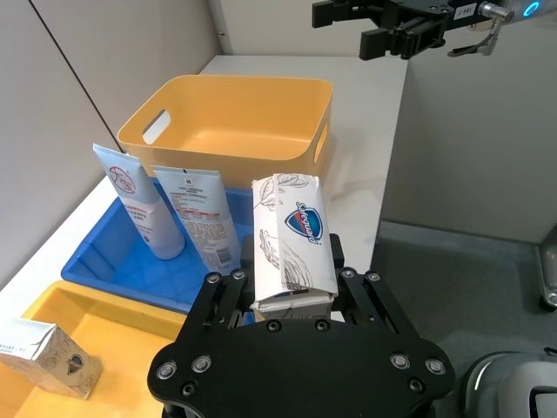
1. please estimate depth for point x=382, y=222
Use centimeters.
123.5 centimeters
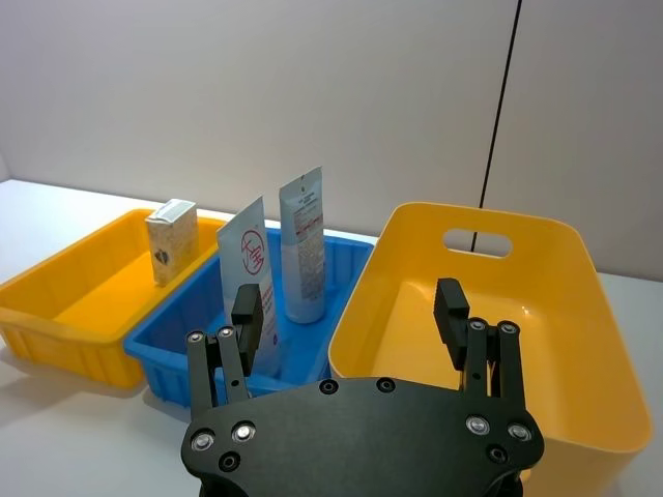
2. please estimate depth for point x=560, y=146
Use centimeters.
46.2 centimeters
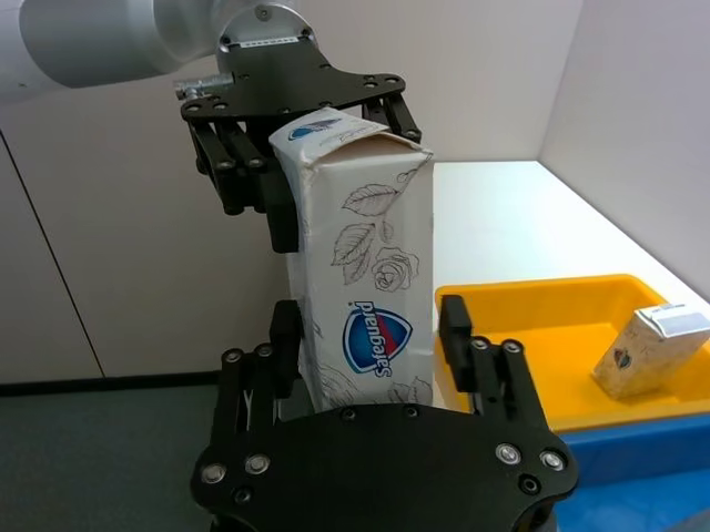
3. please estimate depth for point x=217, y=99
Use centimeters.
18.7 centimeters
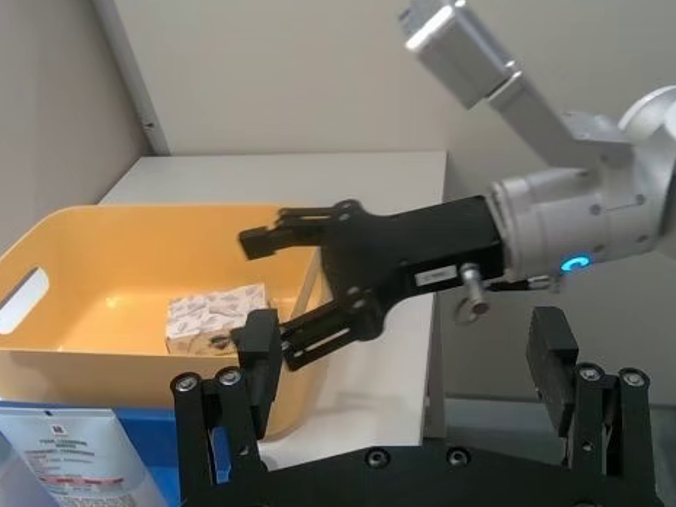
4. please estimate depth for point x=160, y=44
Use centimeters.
77.8 centimeters
